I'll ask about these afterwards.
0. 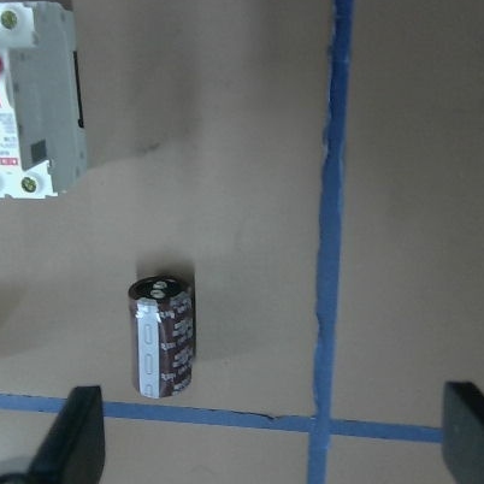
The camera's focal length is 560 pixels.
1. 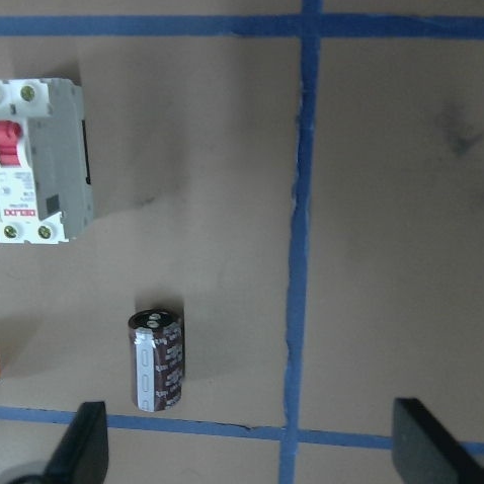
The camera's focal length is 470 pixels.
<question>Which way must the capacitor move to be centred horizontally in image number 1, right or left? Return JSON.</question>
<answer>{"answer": "right"}</answer>
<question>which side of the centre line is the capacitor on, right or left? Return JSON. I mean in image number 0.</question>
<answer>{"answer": "left"}</answer>
